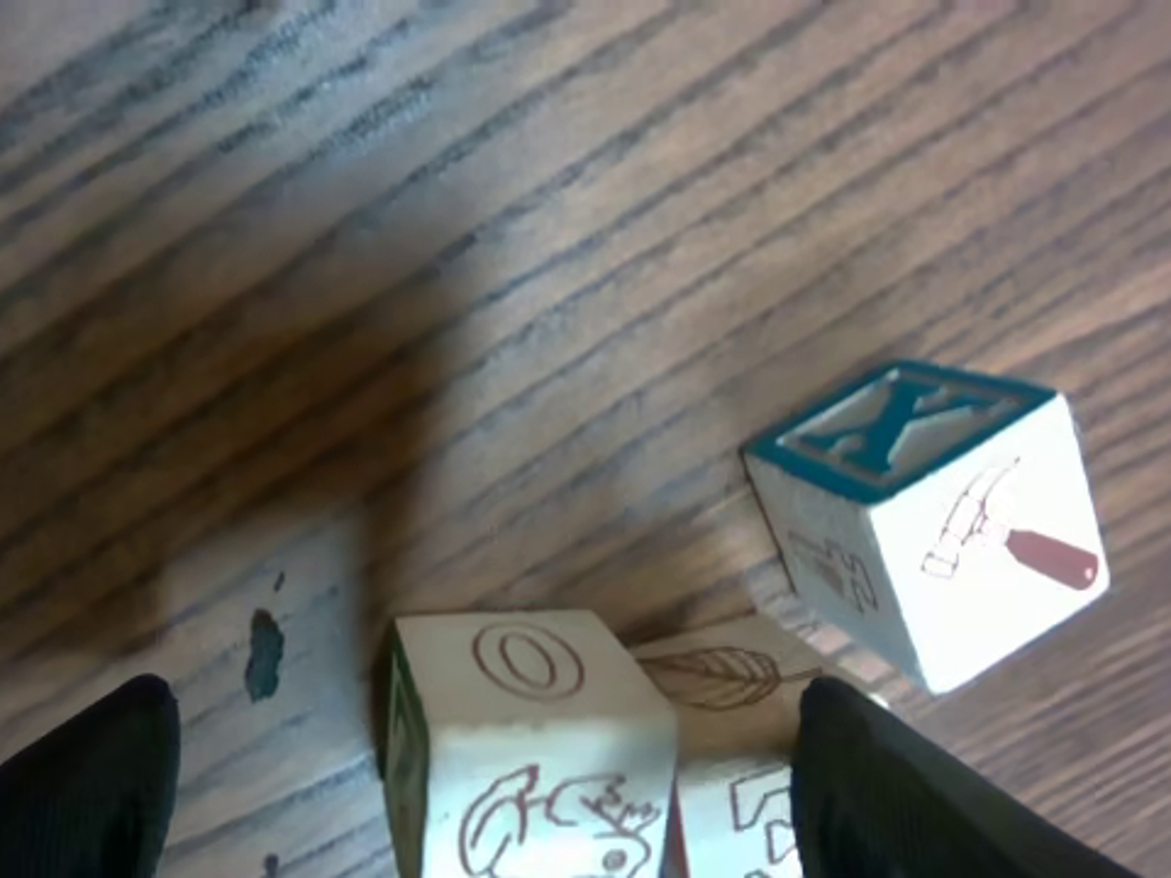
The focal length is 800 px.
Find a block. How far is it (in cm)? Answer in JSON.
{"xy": [918, 476], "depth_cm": 9.4}
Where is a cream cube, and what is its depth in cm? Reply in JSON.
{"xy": [733, 669], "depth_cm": 11.3}
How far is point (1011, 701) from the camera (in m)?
0.146
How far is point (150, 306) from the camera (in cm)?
9.6
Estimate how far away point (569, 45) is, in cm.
10.0
